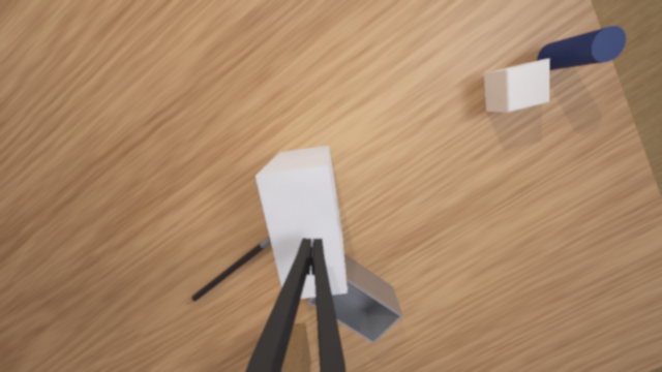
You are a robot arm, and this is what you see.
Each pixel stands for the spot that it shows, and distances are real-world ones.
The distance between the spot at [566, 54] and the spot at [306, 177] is 25 cm.
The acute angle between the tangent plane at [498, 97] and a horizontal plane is 90°.
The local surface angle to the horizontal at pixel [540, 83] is 0°.
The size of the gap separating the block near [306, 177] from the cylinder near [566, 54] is 22 cm.
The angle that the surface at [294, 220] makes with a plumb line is 90°.
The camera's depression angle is 73°.
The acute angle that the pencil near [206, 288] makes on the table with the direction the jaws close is 40°.
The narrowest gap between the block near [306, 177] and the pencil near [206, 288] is 3 cm.
